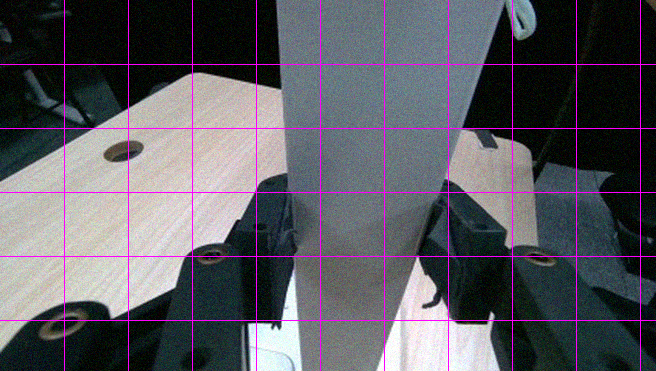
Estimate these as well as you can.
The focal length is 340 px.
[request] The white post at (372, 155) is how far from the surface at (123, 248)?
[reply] 336mm
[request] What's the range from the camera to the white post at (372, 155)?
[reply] 82mm
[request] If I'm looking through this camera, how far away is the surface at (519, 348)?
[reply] 65mm
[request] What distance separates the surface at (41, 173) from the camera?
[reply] 412mm
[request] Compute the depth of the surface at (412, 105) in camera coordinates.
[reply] 74mm
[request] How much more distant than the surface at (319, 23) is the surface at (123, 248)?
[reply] 266mm
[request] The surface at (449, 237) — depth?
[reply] 84mm
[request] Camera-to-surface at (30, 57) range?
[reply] 1189mm
